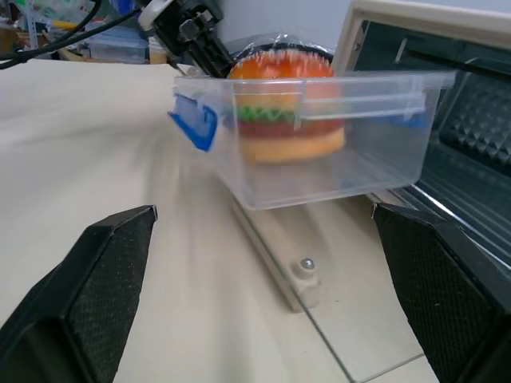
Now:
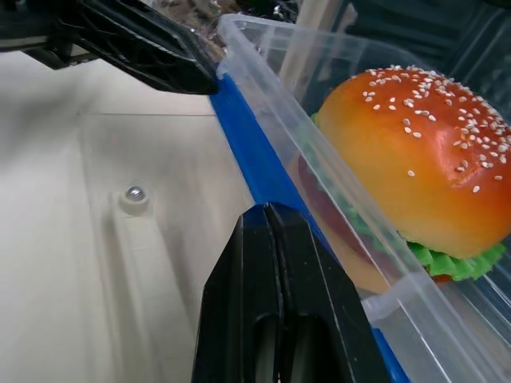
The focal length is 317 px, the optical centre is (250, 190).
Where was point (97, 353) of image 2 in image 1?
[235, 253]
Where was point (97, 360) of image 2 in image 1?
[237, 256]
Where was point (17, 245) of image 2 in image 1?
[176, 209]
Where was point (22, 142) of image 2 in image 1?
[159, 161]
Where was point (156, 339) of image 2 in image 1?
[266, 248]
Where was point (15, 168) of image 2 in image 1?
[161, 174]
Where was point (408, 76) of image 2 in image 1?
moved
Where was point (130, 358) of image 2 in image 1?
[254, 255]
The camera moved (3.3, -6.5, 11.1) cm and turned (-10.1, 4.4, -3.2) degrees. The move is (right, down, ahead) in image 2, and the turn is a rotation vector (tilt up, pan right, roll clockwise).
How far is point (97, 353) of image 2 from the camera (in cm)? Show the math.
Same point in image 1: (235, 253)
Lens distortion: small
Without the rotation = (235, 253) rotated by (10.1, -4.4, 3.2) degrees = (209, 195)
Disparity in y = 195 - 353 = -158 px
Pixels from centre = 195 - 190 = 5 px
Depth = (focal length · move down - pixels from centre · move ahead) / disparity = (317 · (-6.5) - 5 · 11.1) / (-158) = (-2060.5 - 55.5) / (-158) = -2116 / (-158) = 13.4 cm
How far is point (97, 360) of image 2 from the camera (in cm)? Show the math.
Same point in image 1: (237, 256)
Lens distortion: small
Without the rotation = (237, 256) rotated by (10.1, -4.4, 3.2) degrees = (211, 198)
Disparity in y = 198 - 360 = -162 px
Pixels from centre = 198 - 190 = 8 px
Depth = (focal length · move down - pixels from centre · move ahead) / disparity = (317 · (-6.5) - 8 · 11.1) / (-162) = (-2060.5 - 88.8) / (-162) = -2149.3 / (-162) = 13.3 cm
